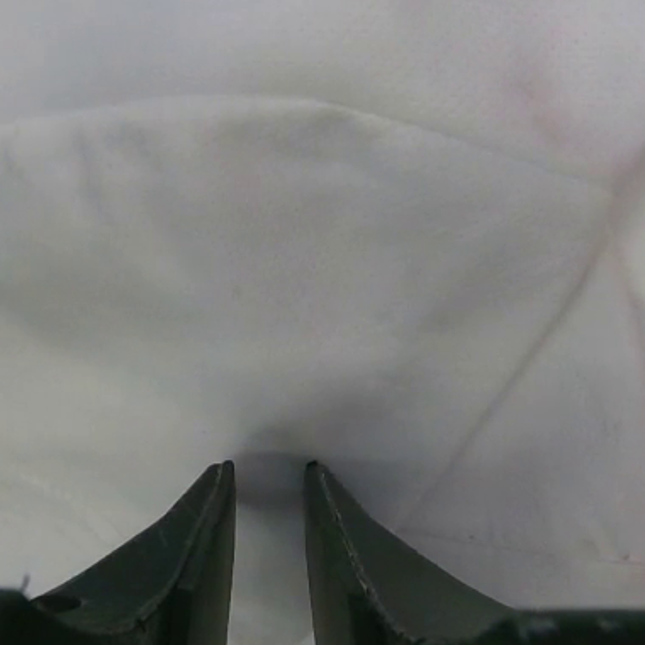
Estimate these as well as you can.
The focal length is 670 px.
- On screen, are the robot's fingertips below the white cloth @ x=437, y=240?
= yes
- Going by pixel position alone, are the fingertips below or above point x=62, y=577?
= above
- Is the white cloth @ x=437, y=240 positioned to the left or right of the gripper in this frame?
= right
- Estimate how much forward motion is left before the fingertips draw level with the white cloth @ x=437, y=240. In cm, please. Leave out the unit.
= 2.4
